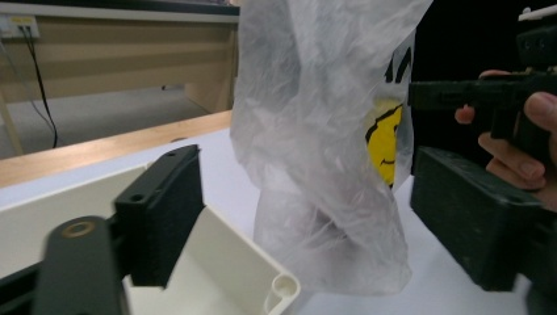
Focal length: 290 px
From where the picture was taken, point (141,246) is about 69 millimeters away.
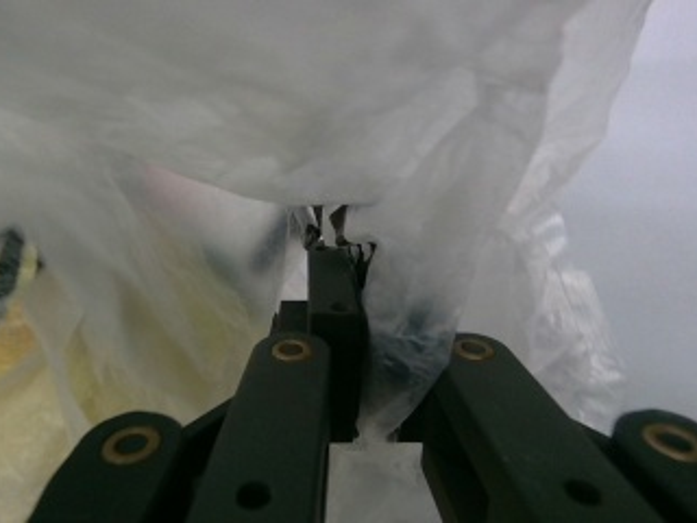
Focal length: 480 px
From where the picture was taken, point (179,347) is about 156 millimeters away.
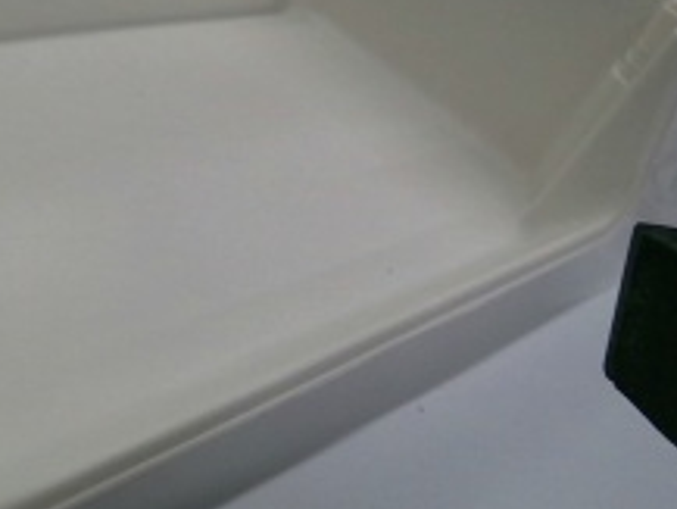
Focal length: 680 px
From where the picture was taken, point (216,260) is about 205 millimeters away.
